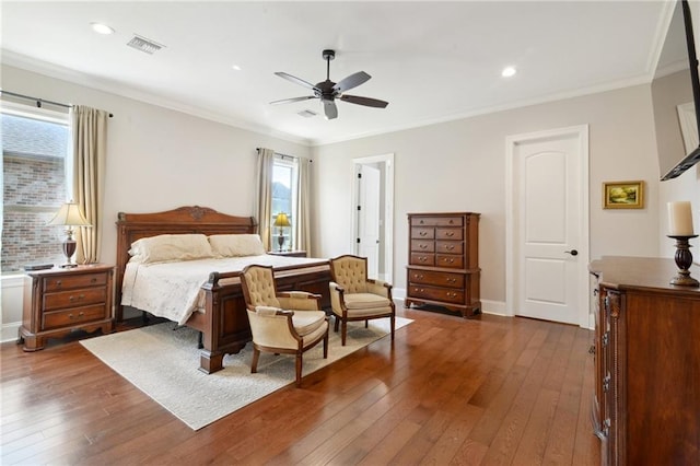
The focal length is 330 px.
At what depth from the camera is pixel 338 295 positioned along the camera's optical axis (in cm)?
367

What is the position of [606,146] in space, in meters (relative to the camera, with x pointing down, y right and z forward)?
(-1.07, 3.16, 4.03)

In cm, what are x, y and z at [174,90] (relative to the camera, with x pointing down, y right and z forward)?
(-191, -235, 437)

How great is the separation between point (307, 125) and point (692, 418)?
5657mm

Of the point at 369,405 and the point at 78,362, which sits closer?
the point at 369,405

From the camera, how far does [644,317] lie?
1.47m

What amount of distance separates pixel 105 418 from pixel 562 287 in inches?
197

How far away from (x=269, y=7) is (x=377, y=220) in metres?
4.60

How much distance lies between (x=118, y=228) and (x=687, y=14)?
223 inches

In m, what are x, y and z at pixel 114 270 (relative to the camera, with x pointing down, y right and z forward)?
(0.44, -2.76, 3.83)

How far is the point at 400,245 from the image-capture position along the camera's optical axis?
18.9ft

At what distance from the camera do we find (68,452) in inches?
71.9

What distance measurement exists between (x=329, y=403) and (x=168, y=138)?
433cm

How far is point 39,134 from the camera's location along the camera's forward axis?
3.80 metres

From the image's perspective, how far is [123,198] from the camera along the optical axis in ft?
14.2

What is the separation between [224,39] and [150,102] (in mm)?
2110

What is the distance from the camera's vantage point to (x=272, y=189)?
6.24 meters

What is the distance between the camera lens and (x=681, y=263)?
5.01 feet

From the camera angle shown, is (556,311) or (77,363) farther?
(556,311)

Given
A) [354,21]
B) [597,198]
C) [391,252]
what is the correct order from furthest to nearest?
1. [391,252]
2. [597,198]
3. [354,21]

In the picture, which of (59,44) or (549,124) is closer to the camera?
(59,44)

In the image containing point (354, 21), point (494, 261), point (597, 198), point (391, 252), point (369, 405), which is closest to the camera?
point (369, 405)

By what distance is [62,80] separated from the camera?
12.7ft
